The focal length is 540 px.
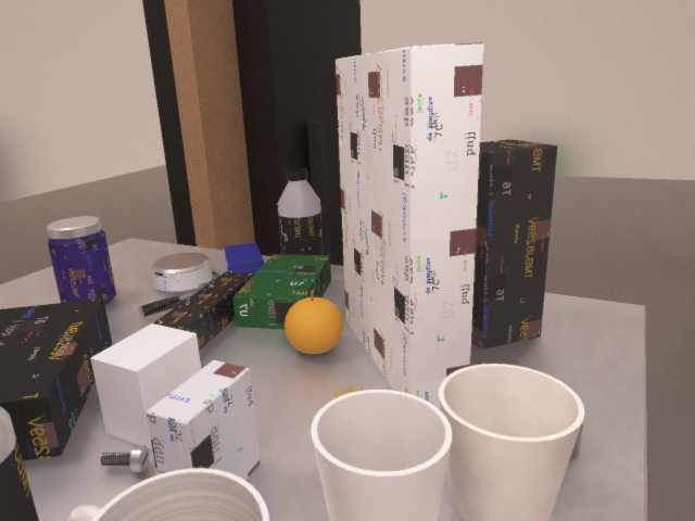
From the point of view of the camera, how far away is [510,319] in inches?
22.31

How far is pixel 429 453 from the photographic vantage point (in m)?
0.316

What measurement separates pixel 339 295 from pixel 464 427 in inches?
16.05

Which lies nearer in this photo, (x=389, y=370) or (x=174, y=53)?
(x=389, y=370)

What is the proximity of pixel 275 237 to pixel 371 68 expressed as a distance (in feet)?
4.953

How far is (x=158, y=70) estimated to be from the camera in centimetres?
192.9

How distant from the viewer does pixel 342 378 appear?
1.702 feet

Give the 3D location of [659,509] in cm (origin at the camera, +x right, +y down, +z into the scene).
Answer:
(65.4, 52.5, 119.4)

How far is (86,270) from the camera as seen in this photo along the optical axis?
0.670 m

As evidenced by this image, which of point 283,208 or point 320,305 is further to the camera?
point 283,208

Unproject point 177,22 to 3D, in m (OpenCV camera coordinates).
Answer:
(-0.505, -0.708, 1.571)

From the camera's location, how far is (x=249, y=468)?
390 mm

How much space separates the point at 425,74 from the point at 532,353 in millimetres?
314

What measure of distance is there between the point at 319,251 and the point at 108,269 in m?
0.292

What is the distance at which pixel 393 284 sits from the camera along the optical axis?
46.1cm

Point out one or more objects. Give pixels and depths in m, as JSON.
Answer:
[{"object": "box", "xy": [512, 240], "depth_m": 0.537}, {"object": "bolt", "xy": [128, 459], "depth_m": 0.394}]

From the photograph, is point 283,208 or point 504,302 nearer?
point 504,302

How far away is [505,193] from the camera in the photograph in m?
0.518
